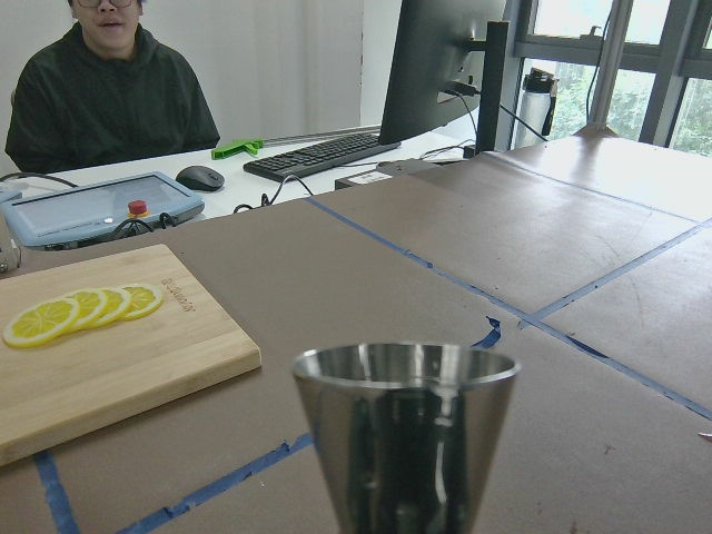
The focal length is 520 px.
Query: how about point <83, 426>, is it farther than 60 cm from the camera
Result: nope
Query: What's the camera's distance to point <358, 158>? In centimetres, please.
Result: Somewhere near 132.0 cm.
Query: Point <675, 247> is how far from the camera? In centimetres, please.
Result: That's 64.6 cm.
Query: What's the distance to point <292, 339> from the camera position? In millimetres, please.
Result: Roughly 453 mm.
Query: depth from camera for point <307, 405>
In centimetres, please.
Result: It's about 10.9 cm away.
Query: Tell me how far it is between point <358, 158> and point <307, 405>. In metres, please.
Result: My estimate is 1.250 m.
